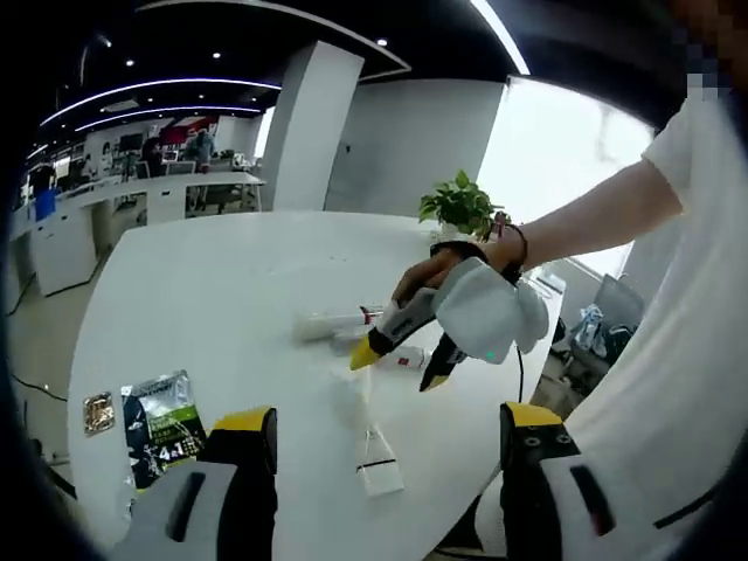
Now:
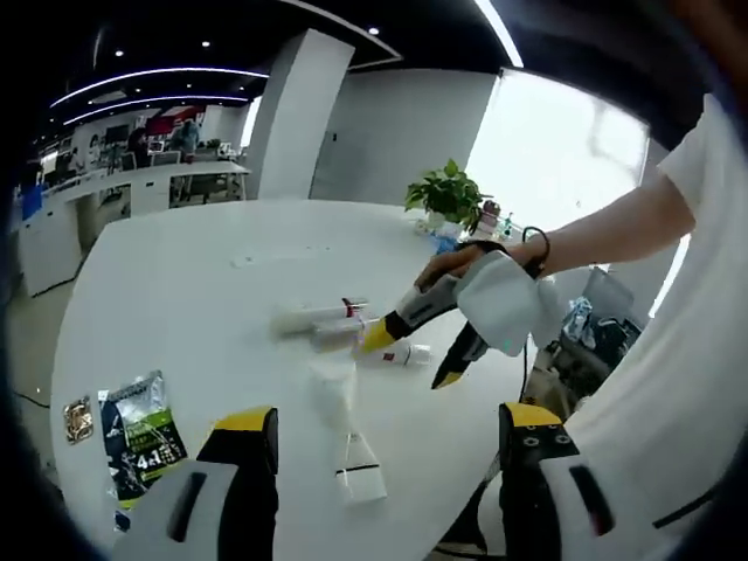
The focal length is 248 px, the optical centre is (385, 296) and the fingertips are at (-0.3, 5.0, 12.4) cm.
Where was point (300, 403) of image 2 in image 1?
[321, 404]
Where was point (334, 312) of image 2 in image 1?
[352, 320]
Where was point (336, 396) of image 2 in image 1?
[355, 398]
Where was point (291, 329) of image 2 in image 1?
[312, 335]
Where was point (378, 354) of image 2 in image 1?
[391, 359]
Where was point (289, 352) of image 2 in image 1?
[310, 356]
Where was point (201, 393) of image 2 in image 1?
[224, 392]
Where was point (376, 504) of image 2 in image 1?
[394, 496]
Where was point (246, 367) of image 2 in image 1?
[267, 370]
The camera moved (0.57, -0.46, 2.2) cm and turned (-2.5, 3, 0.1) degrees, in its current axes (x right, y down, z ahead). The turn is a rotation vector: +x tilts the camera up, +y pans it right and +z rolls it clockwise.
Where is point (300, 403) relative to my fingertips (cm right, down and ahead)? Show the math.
Match in image 1: (321, 404)
Lens distortion: too large to triangulate
Depth by eye ≈ 25.9 cm
Right of the camera ≈ -9.9 cm
Down from the camera ≈ 12.6 cm
Offset = (right, down, depth) − fingertips = (-9.9, 12.6, 25.9) − (-0.3, 5.0, 12.4) = (-9.6, 7.6, 13.5) cm
Is that point where the fingertips would close? no
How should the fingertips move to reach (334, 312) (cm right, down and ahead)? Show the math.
Match in image 1: (352, 320)
Lens distortion: small
With the camera's turn undone = (352, 320) rotated by (2.5, -3, -0.1) degrees = (339, 309)
Disparity in x = 339 − 334 = 5 px, too small to triangulate
Depth by eye ≈ 37.9 cm
Right of the camera = (x − centre x) × depth / focal length = (334 − 385) × 37.9 / 248 = -7.8 cm
Down from the camera = (y − centre y) × depth / focal length = (312 − 296) × 37.9 / 248 = 2.4 cm
Offset = (right, down, depth) − fingertips = (-7.8, 2.4, 37.9) − (-0.3, 5.0, 12.4) = (-7.5, -2.6, 25.5) cm
Is that point where the fingertips would close? no
